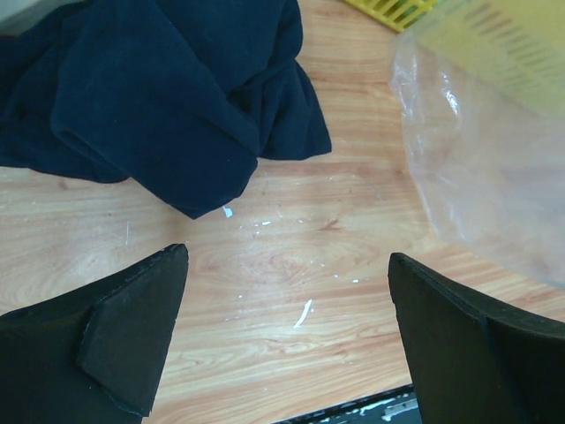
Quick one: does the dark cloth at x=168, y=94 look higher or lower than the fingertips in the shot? higher
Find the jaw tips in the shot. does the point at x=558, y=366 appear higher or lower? lower
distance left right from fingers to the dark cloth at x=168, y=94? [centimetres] 7.7 centimetres to the left
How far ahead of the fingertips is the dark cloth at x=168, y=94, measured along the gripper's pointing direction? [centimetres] 11.2 centimetres
